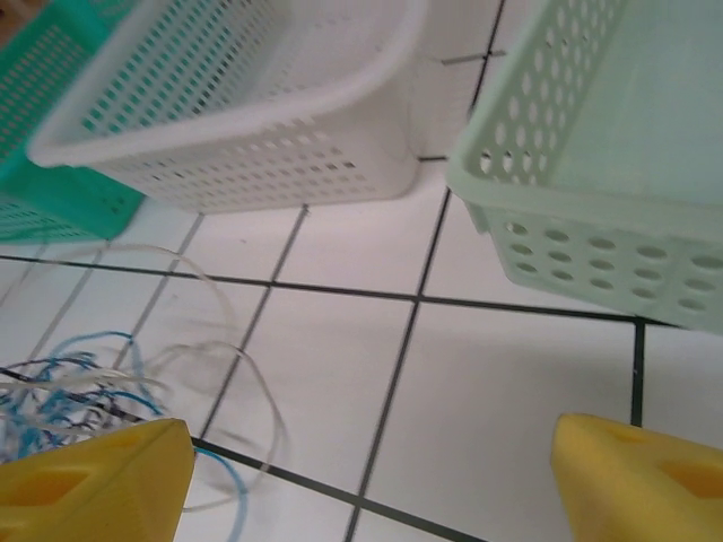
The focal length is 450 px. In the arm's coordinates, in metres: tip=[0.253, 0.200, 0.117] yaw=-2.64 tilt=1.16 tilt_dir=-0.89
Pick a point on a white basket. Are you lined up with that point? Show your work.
White basket: at (226, 158)
Going straight down, the gripper lands at: (479, 519)
Gap right in the picture ~ -0.093 m
Gap up in the picture ~ 0.173 m
Picture right, in the arm's axes = (cos(yaw), sin(yaw)) = (cos(-2.64), sin(-2.64)) = (-0.877, -0.481)
Picture up, in the arm's axes = (-sin(yaw), cos(yaw)) = (0.481, -0.877)
Move = gap right * picture right + gap up * picture up = -0.093 * (-0.877, -0.481) + 0.173 * (0.481, -0.877) = (0.165, -0.107) m
New position = tip + move = (0.253, 0.200) + (0.165, -0.107) = (0.418, 0.093) m
Length of the move = sqrt(0.165**2 + (-0.107)**2) = 0.197 m
Lined up (within 0.02 m)? 0.197 >= 0.02, so no
